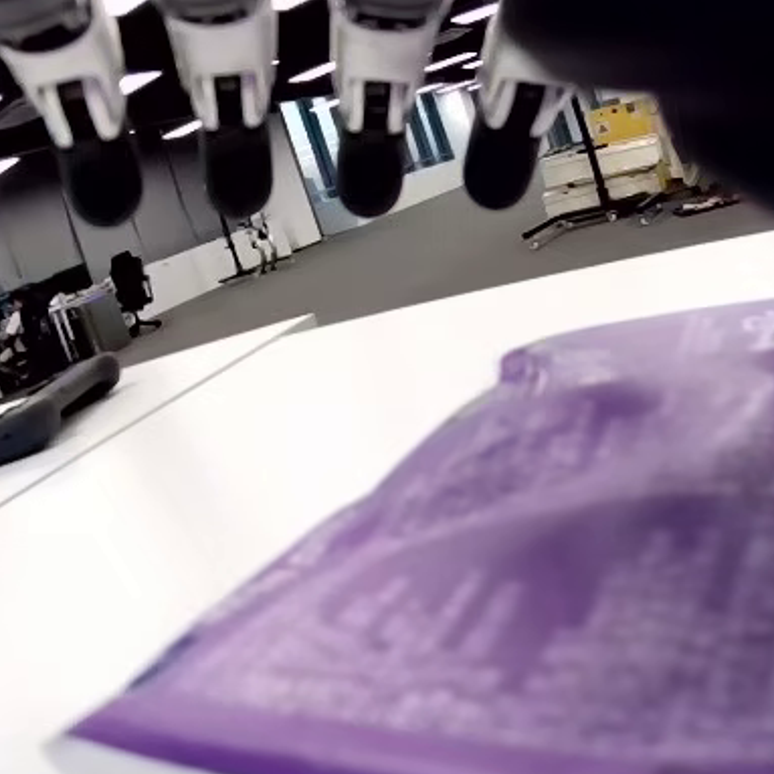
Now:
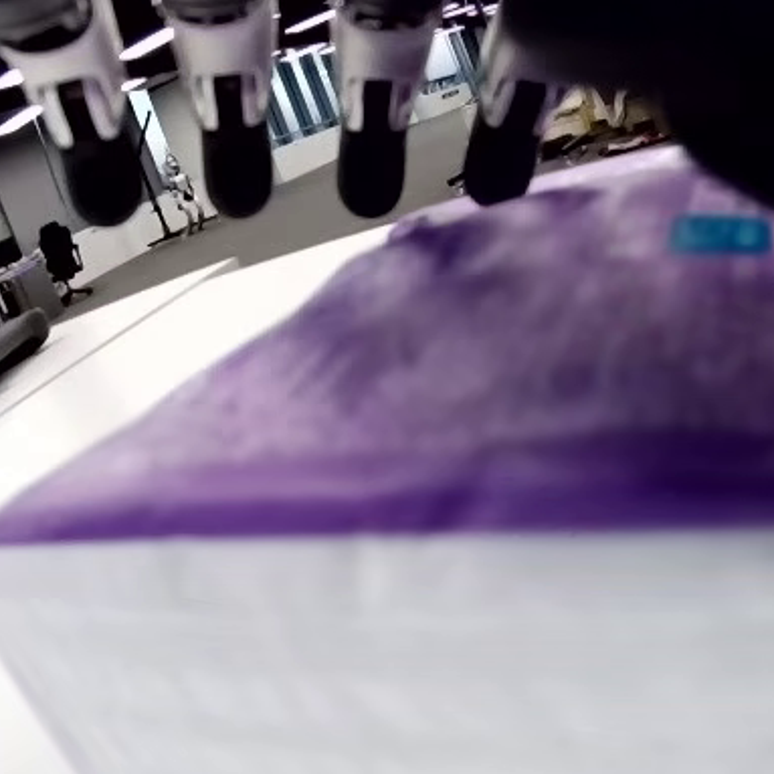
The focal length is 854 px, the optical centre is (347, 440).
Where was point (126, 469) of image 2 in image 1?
[261, 696]
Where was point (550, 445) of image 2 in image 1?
[729, 773]
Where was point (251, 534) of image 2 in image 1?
out of view
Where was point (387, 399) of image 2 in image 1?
[555, 674]
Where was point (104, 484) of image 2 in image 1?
[237, 709]
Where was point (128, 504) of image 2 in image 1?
[268, 745]
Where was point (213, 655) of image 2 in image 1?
out of view
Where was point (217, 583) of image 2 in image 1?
out of view
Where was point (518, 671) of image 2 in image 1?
out of view
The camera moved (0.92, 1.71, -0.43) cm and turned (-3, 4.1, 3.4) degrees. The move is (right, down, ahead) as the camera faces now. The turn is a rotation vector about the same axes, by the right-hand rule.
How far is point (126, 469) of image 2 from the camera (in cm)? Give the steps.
Match in image 1: (261, 696)
Lens distortion: too large to triangulate
Depth ≈ 7.9 cm
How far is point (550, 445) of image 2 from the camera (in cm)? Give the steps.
Match in image 1: (729, 773)
Lens distortion: too large to triangulate
Depth ≈ 5.3 cm
